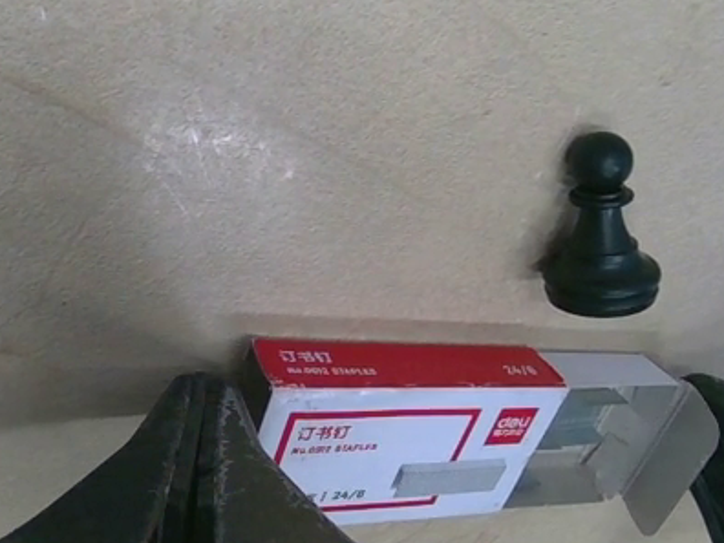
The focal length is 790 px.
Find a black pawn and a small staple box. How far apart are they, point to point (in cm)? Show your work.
Black pawn: pixel (598, 273), depth ≈ 14.5 cm
Small staple box: pixel (415, 432), depth ≈ 15.4 cm
Difference across the image ≈ 4.5 cm
Depth difference = 15.4 - 14.5 = 0.9 cm
Total distance = sqrt(difference across the image^2 + depth difference^2) = sqrt(4.5^2 + 0.9^2) = 4.6 cm
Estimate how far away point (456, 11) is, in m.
0.12
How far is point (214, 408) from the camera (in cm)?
12.6
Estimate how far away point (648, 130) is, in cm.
15.1
